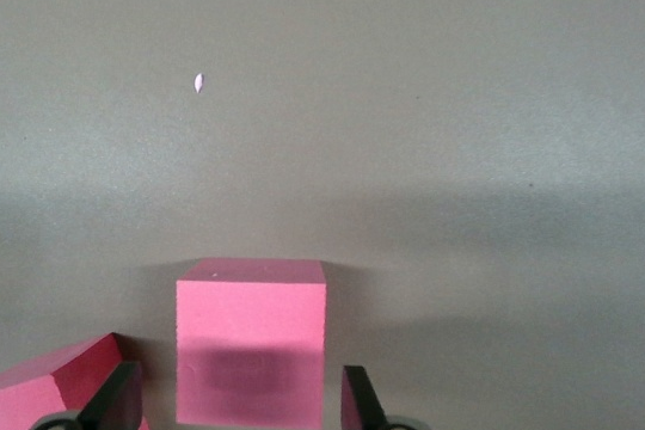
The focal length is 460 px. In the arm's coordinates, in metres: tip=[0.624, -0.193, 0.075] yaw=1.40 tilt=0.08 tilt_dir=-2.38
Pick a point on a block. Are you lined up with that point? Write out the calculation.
Block: at (249, 313)
Where the gripper would land: (248, 376)
Offset right in the image ≈ 0.001 m
Offset up in the image ≈ 0.025 m
Image right, in the arm's axes = (cos(yaw), sin(yaw)) = (cos(1.40), sin(1.40)) = (0.170, 0.985)
Image up, in the arm's axes = (-sin(yaw), cos(yaw)) = (-0.985, 0.170)
Move = offset right × image right + offset up × image up = 0.001 × (0.170, 0.985) + 0.025 × (-0.985, 0.170) = (-0.024, 0.005) m
Goal = tip + move = (0.624, -0.193) + (-0.024, 0.005) = (0.600, -0.188) m
Length of the move = √((-0.024)² + 0.005²) = 0.025 m
Lined up (within 0.02 m)? 0.025 ≥ 0.02, so no
